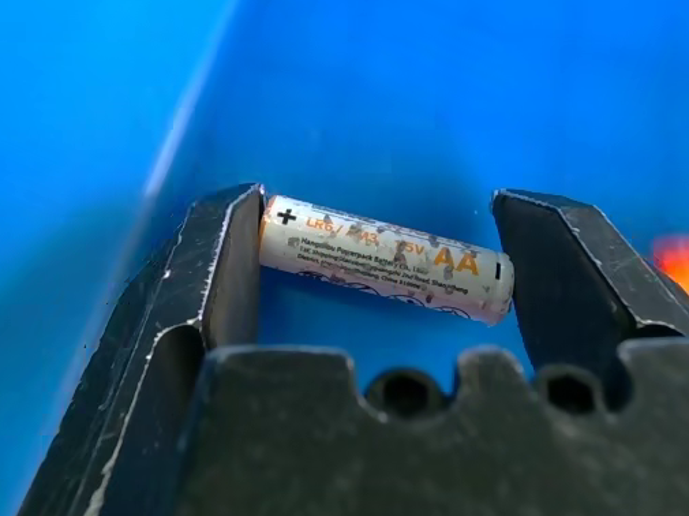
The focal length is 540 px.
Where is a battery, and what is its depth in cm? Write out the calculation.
Location: (315, 242)
Endpoints: (261, 227), (510, 292)
Apparent span = √((510 - 261)² + (292 - 227)²) = 257 px
True span ≈ 4.8 cm
Distance from the camera = focal length · true span / apparent span = 540 · 4.8 / 257 = 10.1 cm
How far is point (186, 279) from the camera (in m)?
0.068
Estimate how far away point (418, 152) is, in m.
0.123
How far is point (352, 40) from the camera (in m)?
0.132
